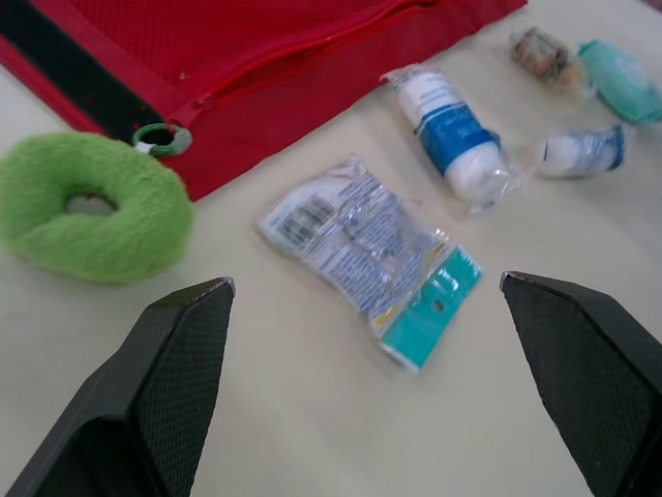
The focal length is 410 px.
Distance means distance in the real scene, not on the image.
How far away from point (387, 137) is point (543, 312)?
17.8cm

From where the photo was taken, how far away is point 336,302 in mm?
172

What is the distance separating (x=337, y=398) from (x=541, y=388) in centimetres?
8.3

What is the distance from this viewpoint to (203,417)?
0.078 m

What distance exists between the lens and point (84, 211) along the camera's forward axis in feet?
0.467

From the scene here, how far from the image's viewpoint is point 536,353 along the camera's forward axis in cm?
8.7

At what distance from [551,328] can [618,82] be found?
1.266 feet

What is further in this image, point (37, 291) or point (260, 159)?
point (260, 159)

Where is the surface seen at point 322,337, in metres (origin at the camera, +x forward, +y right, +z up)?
(0.162, -0.003, -0.035)

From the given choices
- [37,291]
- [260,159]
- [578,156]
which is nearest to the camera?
[37,291]

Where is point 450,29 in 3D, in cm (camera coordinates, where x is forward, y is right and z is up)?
(33.7, 10.1, 18.4)

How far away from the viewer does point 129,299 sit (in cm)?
13.5

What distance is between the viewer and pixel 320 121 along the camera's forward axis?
0.749 ft

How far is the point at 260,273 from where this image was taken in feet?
0.546

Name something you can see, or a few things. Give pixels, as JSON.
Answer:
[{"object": "clear packet", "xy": [372, 254]}]

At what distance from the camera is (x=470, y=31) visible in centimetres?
35.1

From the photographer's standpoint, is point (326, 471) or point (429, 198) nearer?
point (326, 471)
